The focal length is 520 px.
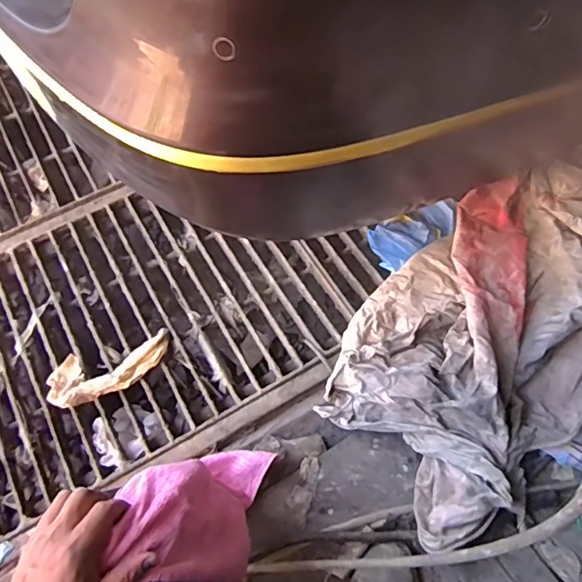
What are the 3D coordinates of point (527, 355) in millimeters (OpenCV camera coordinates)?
(374, 102, 824)

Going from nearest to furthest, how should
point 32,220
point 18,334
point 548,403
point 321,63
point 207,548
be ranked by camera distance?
point 321,63 < point 207,548 < point 548,403 < point 18,334 < point 32,220

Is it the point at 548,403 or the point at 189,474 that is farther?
the point at 548,403

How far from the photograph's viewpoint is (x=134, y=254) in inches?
42.35

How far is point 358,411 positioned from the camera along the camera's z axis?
881 mm

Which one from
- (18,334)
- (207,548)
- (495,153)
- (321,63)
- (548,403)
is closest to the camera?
(321,63)

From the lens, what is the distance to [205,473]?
67.1cm

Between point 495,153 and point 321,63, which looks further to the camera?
point 495,153

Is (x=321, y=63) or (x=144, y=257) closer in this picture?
(x=321, y=63)

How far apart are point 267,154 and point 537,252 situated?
58.0 centimetres

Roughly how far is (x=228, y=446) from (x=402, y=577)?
33.6 centimetres

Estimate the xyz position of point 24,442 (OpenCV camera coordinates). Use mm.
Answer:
(-458, 261, 896)

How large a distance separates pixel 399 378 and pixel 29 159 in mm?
969

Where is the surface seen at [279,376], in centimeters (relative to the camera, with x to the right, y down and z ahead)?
(-2.0, 15.2, 92.4)

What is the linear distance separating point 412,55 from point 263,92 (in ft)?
0.489

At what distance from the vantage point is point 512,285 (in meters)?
0.842

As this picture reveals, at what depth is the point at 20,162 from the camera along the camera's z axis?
120.7 cm

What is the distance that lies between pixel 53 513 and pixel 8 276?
671mm

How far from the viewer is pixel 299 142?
0.501 metres

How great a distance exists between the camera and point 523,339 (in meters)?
0.840

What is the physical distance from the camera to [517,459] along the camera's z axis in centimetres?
82.8

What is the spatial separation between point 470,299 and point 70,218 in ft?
2.684

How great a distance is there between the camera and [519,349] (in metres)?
0.832
